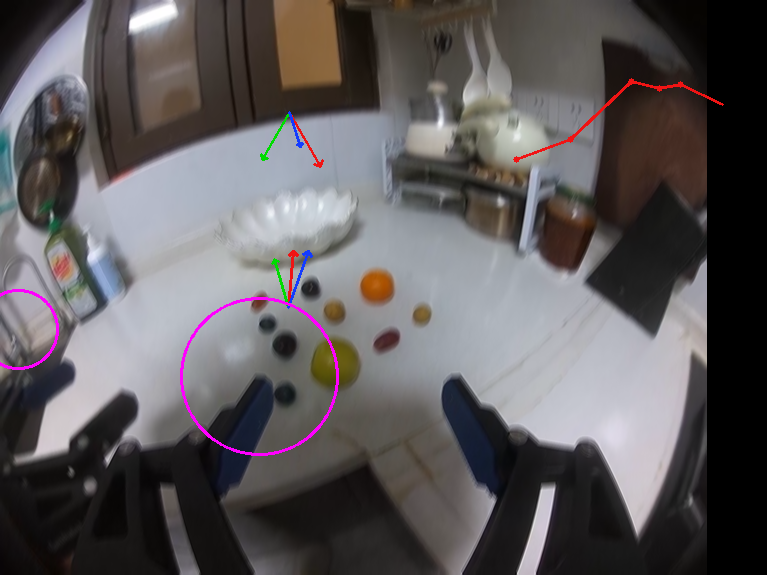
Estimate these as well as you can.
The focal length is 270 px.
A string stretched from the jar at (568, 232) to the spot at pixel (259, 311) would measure 50 cm.
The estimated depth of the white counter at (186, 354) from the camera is 31 cm.
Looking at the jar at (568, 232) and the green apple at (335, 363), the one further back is the jar.
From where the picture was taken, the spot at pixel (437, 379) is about 26 cm away.
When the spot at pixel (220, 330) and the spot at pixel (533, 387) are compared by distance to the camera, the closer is the spot at pixel (533, 387).
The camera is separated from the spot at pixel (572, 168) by 38 cm.
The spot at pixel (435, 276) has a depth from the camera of 40 cm.
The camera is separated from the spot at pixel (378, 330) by 32 cm.
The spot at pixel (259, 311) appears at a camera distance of 37 cm.
